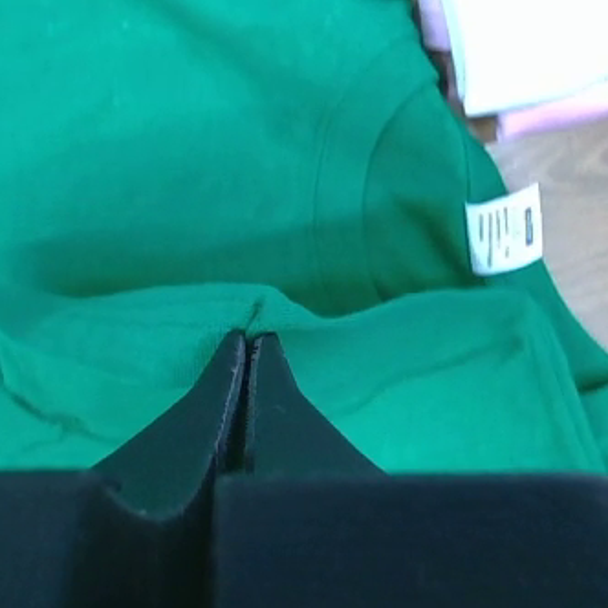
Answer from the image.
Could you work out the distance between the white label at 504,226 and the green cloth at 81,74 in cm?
approximately 17.5 cm
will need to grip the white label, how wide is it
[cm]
approximately 2.9 cm
